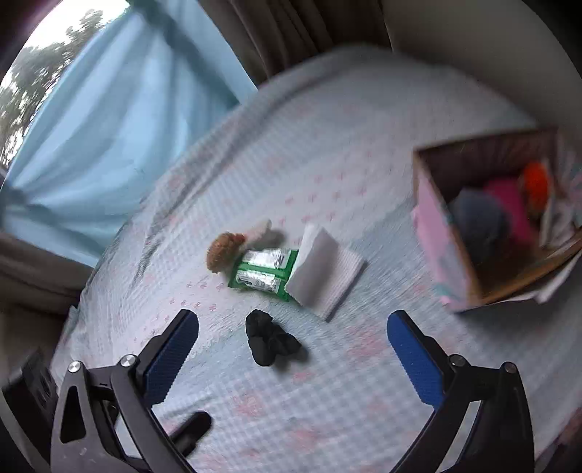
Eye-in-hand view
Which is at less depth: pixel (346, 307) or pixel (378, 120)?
Looking at pixel (346, 307) and pixel (378, 120), what sits nearer the lens is pixel (346, 307).
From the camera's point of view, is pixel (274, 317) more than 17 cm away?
yes
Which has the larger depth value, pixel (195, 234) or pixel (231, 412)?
For pixel (195, 234) versus pixel (231, 412), the deeper object is pixel (195, 234).
